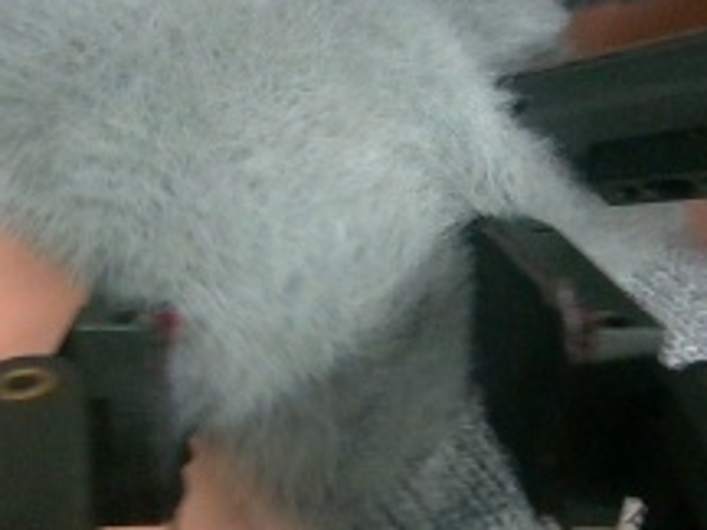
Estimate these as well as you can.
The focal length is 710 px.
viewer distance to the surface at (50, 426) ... 60 millimeters
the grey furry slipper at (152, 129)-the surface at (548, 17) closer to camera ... the grey furry slipper at (152, 129)
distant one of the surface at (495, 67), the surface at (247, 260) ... the surface at (495, 67)
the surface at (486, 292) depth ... 90 millimeters
